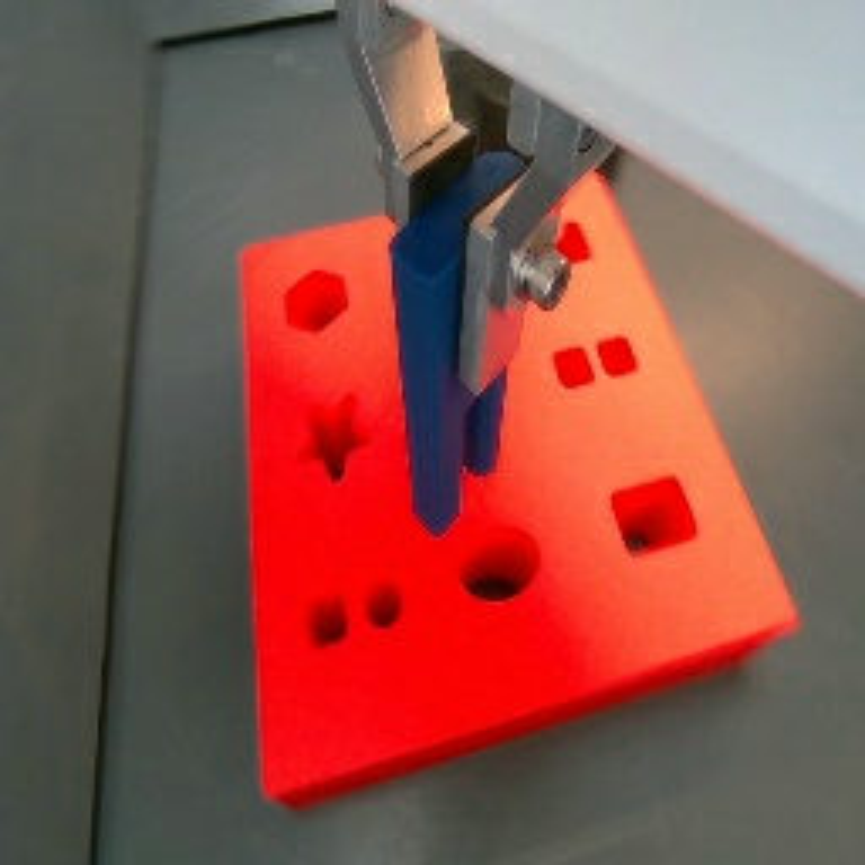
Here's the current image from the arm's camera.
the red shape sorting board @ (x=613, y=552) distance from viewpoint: 23.7 cm.
